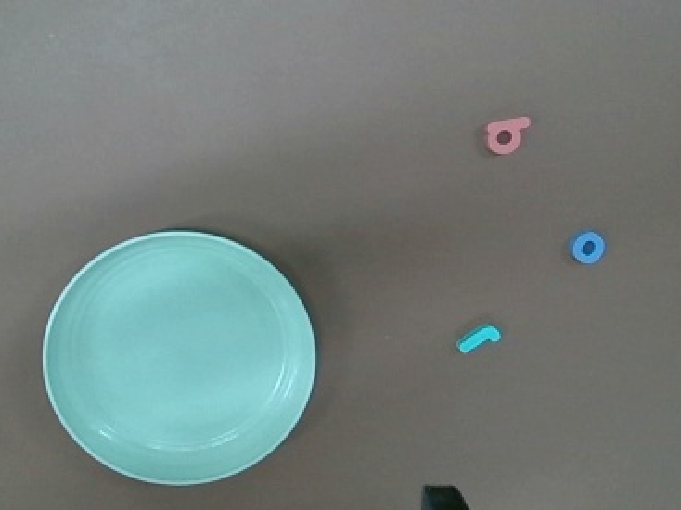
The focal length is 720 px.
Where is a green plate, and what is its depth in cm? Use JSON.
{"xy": [179, 342], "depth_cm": 54.0}
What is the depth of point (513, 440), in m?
0.583
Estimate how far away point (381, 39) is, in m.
0.508
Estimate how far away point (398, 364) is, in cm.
56.2
